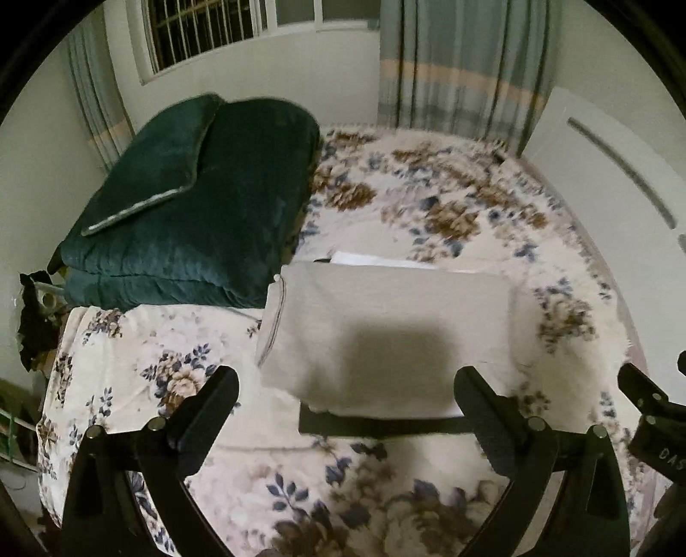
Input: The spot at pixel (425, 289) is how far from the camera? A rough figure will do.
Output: 32 centimeters
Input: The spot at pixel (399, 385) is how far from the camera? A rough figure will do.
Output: 26 centimeters
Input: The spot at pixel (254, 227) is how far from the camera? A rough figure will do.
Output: 46 centimeters
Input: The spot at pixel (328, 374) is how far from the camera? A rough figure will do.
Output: 24 centimeters
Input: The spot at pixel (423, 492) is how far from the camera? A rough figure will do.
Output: 31 centimeters
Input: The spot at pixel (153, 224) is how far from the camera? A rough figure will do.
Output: 45 centimeters
